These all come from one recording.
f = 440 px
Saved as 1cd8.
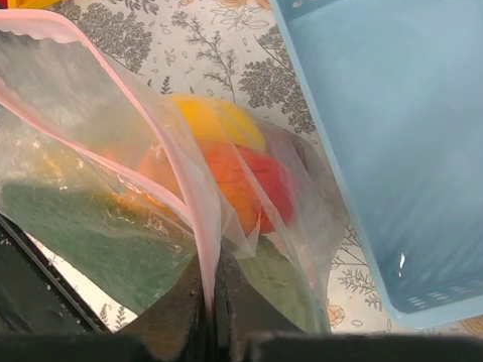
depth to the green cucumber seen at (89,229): 18 cm.
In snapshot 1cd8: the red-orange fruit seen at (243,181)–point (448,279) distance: 21 cm.
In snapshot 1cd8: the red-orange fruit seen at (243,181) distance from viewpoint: 24 cm.
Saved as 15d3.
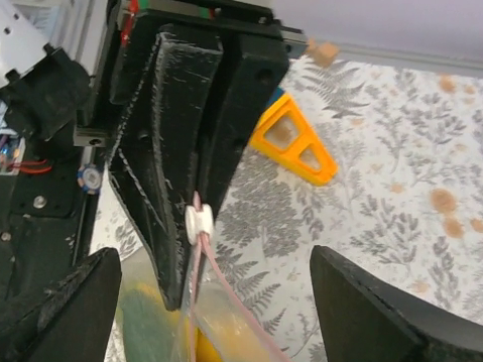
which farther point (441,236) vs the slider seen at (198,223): Point (441,236).
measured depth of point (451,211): 61 cm.
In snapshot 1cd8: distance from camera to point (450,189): 36 cm.
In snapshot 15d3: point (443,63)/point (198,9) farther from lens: Point (443,63).
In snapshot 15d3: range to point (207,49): 15 cm.
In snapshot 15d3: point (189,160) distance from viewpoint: 18 cm.
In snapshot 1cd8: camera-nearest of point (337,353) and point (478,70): Point (337,353).
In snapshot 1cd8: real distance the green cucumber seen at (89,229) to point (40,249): 30 cm.
